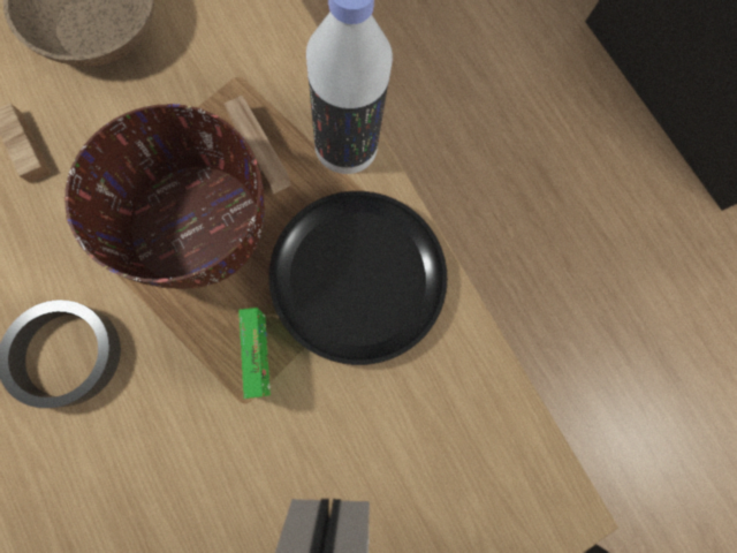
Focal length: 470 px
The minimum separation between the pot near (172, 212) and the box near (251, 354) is 3 cm.
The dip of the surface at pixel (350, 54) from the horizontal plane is 63 deg.
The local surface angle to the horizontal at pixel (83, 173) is 87 deg.
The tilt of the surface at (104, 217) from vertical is 10 deg.
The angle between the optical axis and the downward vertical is 13 deg.
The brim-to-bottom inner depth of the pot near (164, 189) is 9 cm.
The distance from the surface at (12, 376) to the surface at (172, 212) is 20 cm.
